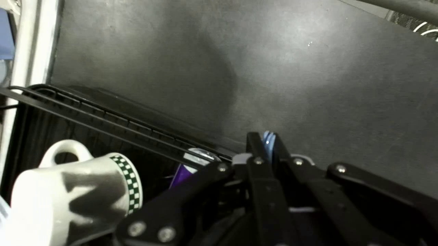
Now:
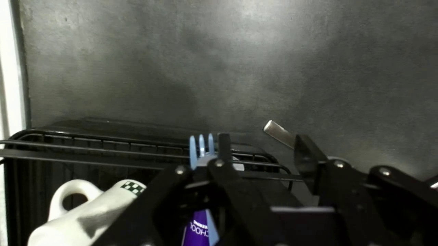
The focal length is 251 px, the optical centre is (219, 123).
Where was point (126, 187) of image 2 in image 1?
[114, 159]
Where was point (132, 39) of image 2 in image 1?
[157, 28]
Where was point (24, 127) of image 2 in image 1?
[43, 82]
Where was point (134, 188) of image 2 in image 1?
[121, 162]
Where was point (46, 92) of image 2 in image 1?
[70, 56]
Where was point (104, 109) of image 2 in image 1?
[116, 85]
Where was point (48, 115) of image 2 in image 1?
[67, 77]
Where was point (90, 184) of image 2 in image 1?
[84, 148]
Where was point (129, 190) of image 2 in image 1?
[116, 162]
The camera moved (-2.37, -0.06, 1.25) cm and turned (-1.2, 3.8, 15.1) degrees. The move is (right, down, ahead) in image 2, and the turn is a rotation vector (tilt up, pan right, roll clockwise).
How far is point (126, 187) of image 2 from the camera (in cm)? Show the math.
Match in image 1: (114, 159)
Lens distortion: small
Without the rotation = (114, 159) rotated by (1.2, -3.8, -15.1) degrees = (107, 184)
Shift in x = 107 - 126 = -19 px
Pixels from centre = 107 - 219 = -112 px
Depth = (focal length * move right - pixels from centre * move ahead) / shift = (251 * (-2.37) - (-112) * 1.25) / (-19) = (-594.87 - (-140)) / (-19) = -454.87 / (-19) = 23.9 cm
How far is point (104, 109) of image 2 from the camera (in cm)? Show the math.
Match in image 1: (116, 85)
Lens distortion: small
Without the rotation = (116, 85) rotated by (1.2, -3.8, -15.1) degrees = (89, 110)
Shift in x = 89 - 104 = -15 px
Pixels from centre = 89 - 219 = -130 px
Depth = (focal length * move right - pixels from centre * move ahead) / shift = (251 * (-2.37) - (-130) * 1.25) / (-15) = (-594.87 - (-162.5)) / (-15) = -432.37 / (-15) = 28.8 cm
